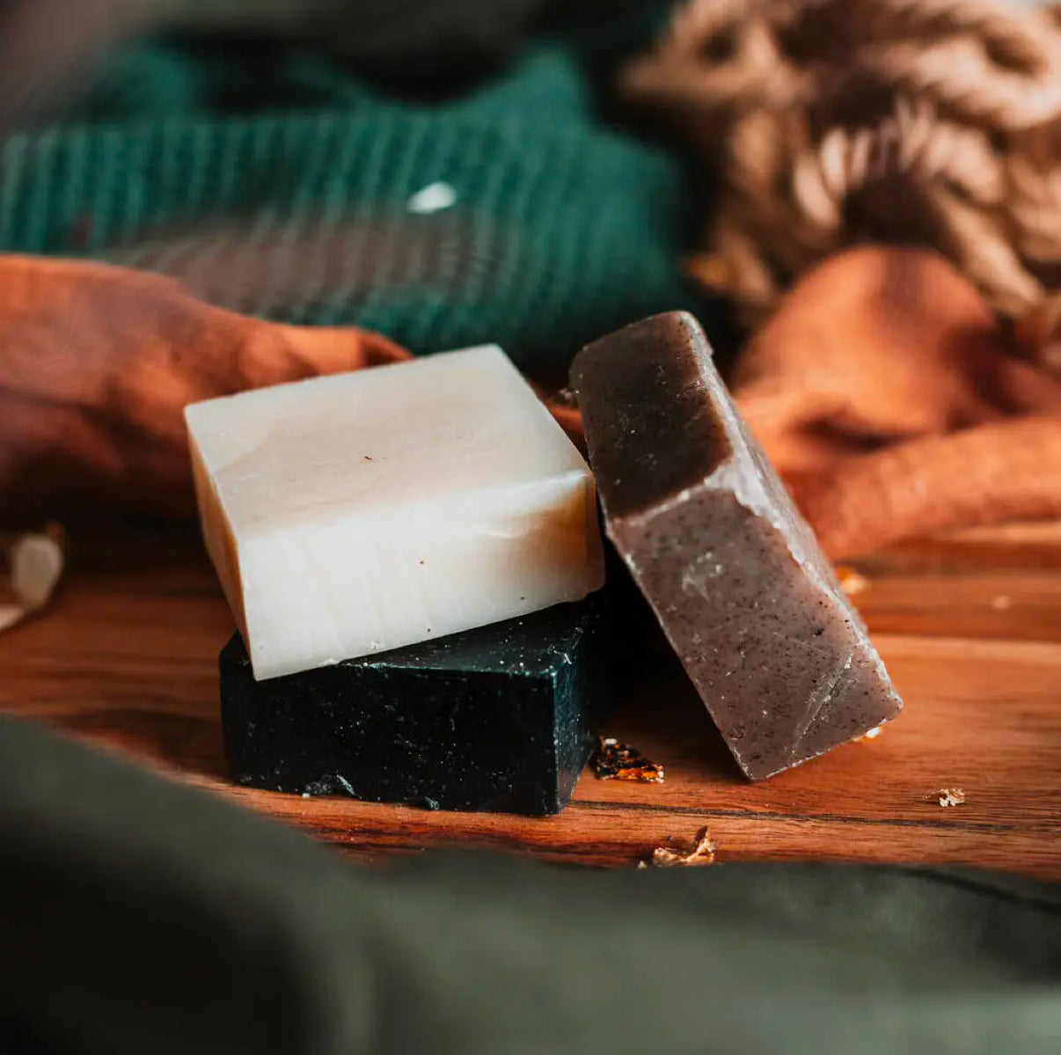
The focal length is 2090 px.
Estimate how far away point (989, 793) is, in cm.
37.4
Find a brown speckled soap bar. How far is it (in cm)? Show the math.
Position in the image: (725, 551)
Endpoints: (613, 334), (827, 749)
Apparent span = sqrt((827 - 613)^2 + (749 - 334)^2) = 467 px
Real span ≈ 7.9 cm
Distance = focal length * real span / apparent span = 2090 * 7.9 / 467 = 35.4 cm
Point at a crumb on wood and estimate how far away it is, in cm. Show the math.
Position in the image: (624, 763)
Endpoints: (593, 752), (662, 776)
Apparent span = sqrt((662 - 593)^2 + (776 - 752)^2) = 73 px
Real span ≈ 1.3 cm
Distance = focal length * real span / apparent span = 2090 * 1.3 / 73 = 37.2 cm
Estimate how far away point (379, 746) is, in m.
0.37
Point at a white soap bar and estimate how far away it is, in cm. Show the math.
Position in the image: (390, 509)
Endpoints: (201, 521), (593, 489)
Apparent span = sqrt((593 - 201)^2 + (521 - 489)^2) = 393 px
Real span ≈ 6.9 cm
Distance = focal length * real span / apparent span = 2090 * 6.9 / 393 = 36.7 cm
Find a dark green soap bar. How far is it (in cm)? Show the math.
Position in the image: (431, 719)
Endpoints: (227, 741), (609, 696)
Apparent span = sqrt((609 - 227)^2 + (741 - 696)^2) = 385 px
Real span ≈ 6.7 cm
Distance = focal length * real span / apparent span = 2090 * 6.7 / 385 = 36.4 cm
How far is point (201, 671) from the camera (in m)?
0.42
